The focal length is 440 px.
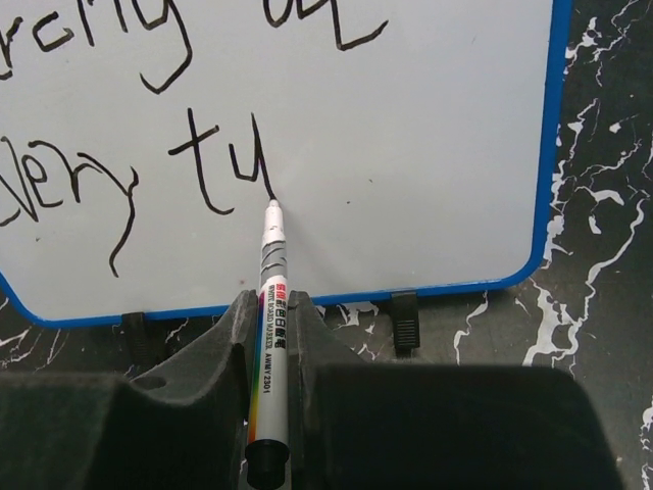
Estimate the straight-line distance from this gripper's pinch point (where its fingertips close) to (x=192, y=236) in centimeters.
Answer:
9.0

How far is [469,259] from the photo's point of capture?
21.5cm

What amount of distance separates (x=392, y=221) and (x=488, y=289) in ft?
0.21

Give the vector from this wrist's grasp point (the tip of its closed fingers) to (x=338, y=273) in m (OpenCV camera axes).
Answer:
(0.024, -0.005, 0.076)

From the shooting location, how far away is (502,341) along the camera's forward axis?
0.24 m

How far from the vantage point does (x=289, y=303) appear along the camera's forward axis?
0.13 meters

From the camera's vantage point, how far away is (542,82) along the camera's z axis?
0.17 metres

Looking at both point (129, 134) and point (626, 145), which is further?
point (626, 145)

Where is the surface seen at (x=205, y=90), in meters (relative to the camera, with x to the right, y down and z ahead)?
(-0.050, -0.064, 0.179)

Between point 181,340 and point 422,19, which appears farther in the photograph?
point 181,340

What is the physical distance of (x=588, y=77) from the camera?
0.29 m

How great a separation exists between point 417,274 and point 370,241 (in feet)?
0.10

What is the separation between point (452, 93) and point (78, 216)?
0.613 feet

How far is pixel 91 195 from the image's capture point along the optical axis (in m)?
0.21

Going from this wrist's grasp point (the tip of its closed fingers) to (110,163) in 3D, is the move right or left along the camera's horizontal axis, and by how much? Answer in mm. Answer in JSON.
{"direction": "left", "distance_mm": 83}

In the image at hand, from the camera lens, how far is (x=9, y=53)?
176 mm

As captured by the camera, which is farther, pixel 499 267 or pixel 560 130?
pixel 560 130

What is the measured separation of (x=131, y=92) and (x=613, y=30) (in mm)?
311

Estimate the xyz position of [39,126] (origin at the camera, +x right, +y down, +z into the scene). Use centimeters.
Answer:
(-13.2, -5.4, 19.3)

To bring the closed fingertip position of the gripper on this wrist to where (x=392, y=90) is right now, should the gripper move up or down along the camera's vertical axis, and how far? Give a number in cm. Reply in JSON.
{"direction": "up", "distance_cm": 7.9}

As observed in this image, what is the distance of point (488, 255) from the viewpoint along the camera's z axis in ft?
0.70

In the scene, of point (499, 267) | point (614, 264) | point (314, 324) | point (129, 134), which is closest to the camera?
point (314, 324)

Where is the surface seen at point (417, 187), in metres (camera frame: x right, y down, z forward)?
(0.039, -0.025, 0.196)

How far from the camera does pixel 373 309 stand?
0.26 meters

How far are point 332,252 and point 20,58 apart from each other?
0.527 feet

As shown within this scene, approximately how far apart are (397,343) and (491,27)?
15.0cm

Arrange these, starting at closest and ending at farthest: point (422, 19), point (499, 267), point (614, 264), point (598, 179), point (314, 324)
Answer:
point (314, 324), point (422, 19), point (499, 267), point (614, 264), point (598, 179)
